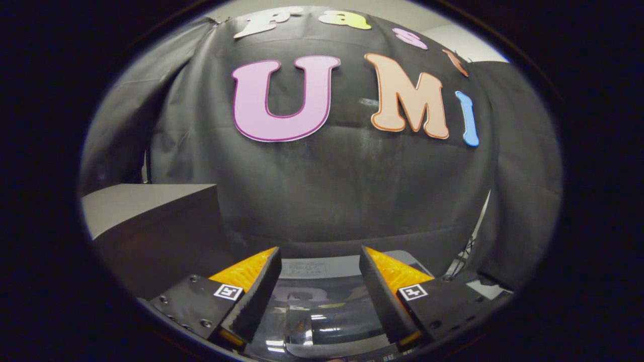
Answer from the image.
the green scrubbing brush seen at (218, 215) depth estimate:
Not in view.
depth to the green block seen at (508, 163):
Green block not found.
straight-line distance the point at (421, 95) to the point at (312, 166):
42.5cm.
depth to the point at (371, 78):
34.0cm.
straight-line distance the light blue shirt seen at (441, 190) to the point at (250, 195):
Can't see any light blue shirt.
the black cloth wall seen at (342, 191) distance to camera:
43.3cm.
